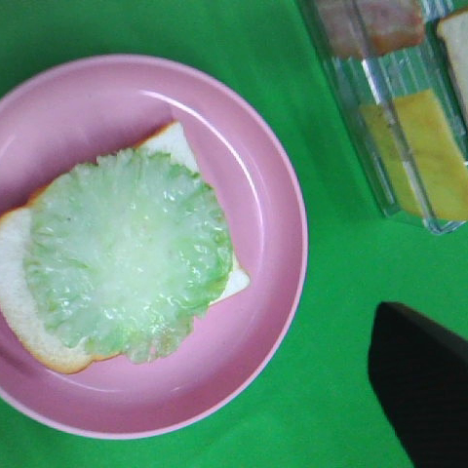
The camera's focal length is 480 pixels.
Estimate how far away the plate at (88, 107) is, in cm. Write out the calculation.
Actual span ≈ 21.1 cm
Edges: (23, 84), (220, 405)
Span in the image = √((220 - 23)² + (405 - 84)²) = 377 px
Distance = focal length · actual span / span in the image = 480 · 21.1 / 377 = 26.9 cm
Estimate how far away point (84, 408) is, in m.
0.272
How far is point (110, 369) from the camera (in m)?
0.285
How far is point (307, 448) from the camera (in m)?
0.346
